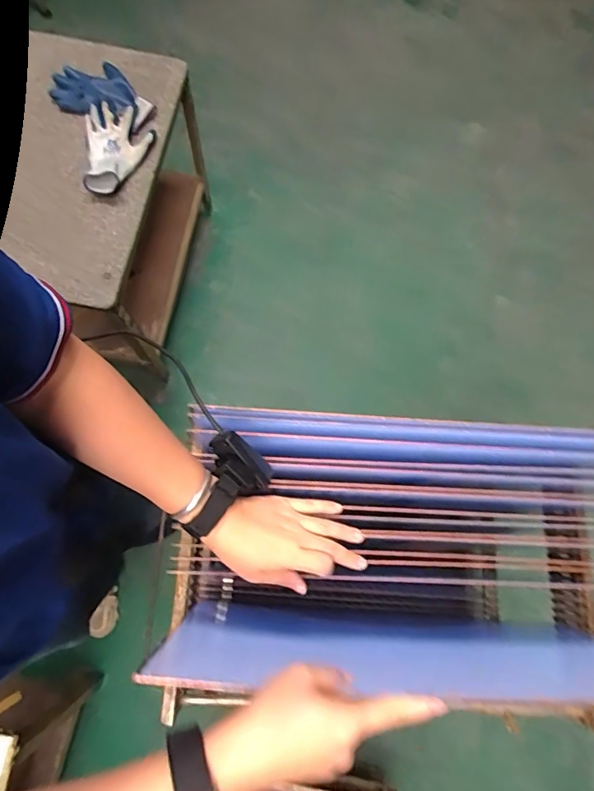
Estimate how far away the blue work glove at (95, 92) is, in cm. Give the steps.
Edges: (52, 76), (155, 109)
Physical span: about 21.8 cm
Span in pixels = sqrt((155 - 52)^2 + (109 - 76)^2) = 108 px
Focal length: about 470 px
Distance from the camera = focal length * physical span / span in pixels = 470 * 21.8 / 108 = 94.9 cm
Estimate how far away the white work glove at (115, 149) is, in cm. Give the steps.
Edges: (105, 102), (105, 196)
Physical span: about 18.4 cm
Span in pixels = 196 - 102 = 94 px
Distance from the camera = focal length * physical span / span in pixels = 470 * 18.4 / 94 = 92.0 cm
